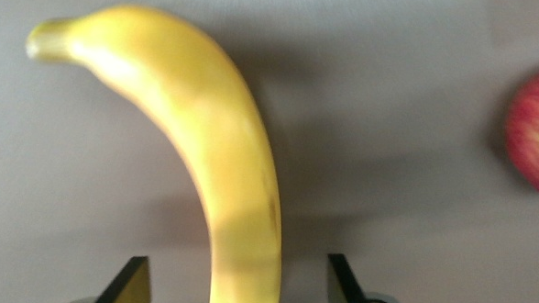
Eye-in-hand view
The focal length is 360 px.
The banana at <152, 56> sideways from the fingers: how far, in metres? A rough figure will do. left 0.03 metres
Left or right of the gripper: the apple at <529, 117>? right
